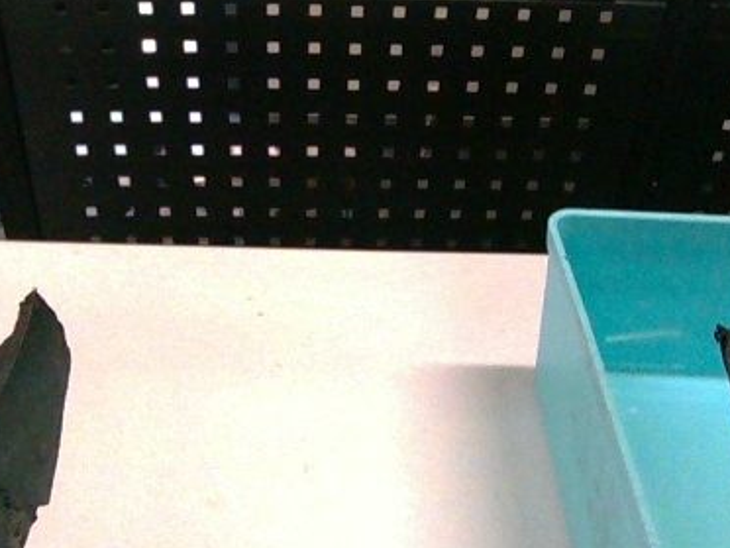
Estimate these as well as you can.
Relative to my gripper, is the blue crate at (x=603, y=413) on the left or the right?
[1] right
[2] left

1

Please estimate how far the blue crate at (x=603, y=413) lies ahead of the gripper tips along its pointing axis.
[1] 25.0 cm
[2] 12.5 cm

2

